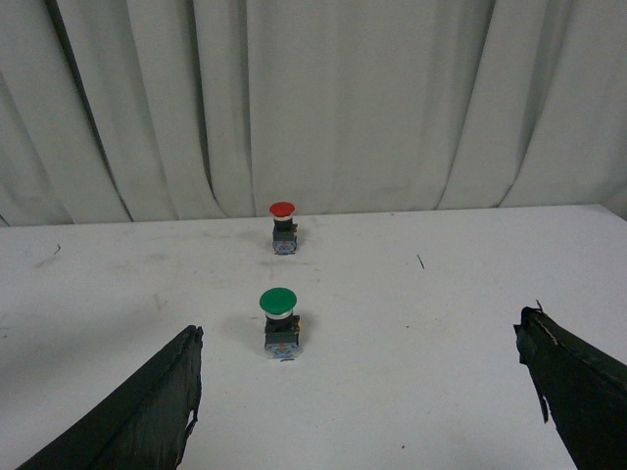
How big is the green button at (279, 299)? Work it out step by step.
Physical size ≈ 3.6 cm
Endpoints: (262, 308), (293, 293)
Size in pixels = √((293 − 262)² + (308 − 293)²) = 34 px
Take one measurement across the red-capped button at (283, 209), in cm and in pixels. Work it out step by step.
Physical size ≈ 3.7 cm
Endpoints: (269, 209), (294, 209)
Size in pixels = 294 − 269 = 25 px
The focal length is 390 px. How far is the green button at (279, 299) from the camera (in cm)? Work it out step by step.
Distance from the camera = focal length × physical size / size in pixels = 390 × 3.6 / 34 = 41.3 cm
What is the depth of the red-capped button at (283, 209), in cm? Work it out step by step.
Distance from the camera = focal length × physical size / size in pixels = 390 × 3.7 / 25 = 57.7 cm
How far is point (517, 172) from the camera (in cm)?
68.0
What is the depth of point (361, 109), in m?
0.597
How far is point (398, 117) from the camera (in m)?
0.607
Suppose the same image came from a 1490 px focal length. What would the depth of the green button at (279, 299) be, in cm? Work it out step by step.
Distance from the camera = focal length × physical size / size in pixels = 1490 × 3.6 / 34 = 157.8 cm
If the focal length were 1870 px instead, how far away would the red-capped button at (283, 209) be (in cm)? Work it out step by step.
Distance from the camera = focal length × physical size / size in pixels = 1870 × 3.7 / 25 = 276.8 cm
